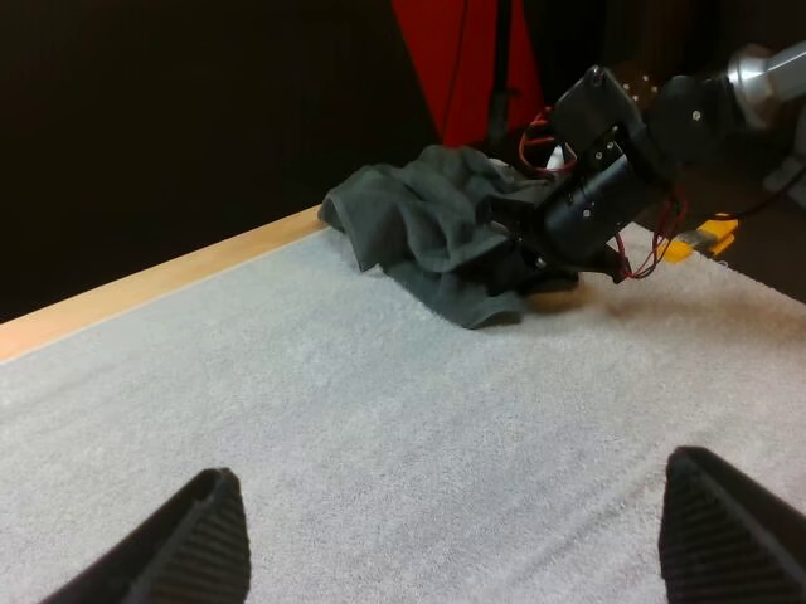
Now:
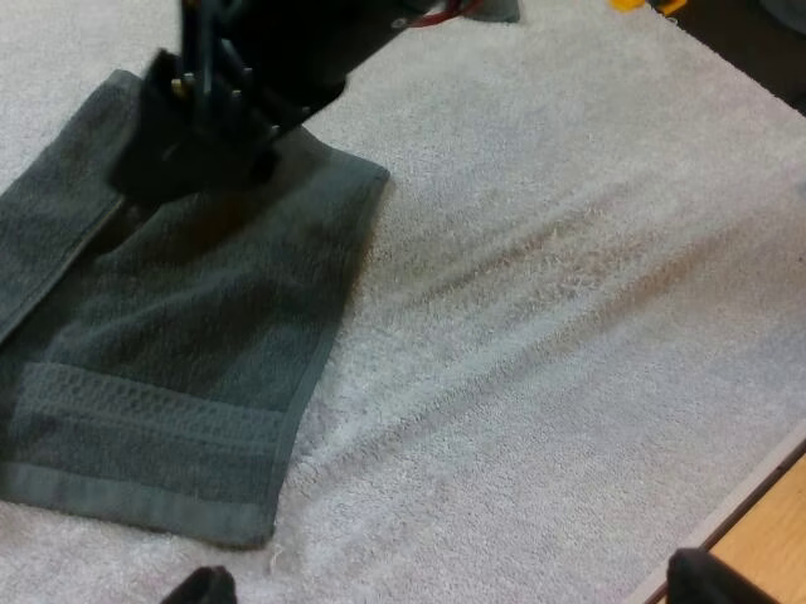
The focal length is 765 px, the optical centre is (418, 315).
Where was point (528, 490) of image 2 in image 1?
out of view
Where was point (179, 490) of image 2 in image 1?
out of view
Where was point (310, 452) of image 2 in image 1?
out of view
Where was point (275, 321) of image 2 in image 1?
out of view
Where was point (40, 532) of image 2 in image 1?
out of view
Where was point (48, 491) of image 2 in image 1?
out of view
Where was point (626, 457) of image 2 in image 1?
out of view
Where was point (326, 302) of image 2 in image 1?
out of view
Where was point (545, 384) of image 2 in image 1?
out of view
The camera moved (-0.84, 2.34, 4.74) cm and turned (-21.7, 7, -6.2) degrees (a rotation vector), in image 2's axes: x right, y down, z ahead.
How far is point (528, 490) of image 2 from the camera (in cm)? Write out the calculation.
Same point in image 1: out of view, so can't triangulate
Depth ≈ 40.8 cm
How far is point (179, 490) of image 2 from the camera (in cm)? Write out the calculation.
Same point in image 1: out of view, so can't triangulate
Depth ≈ 37.8 cm
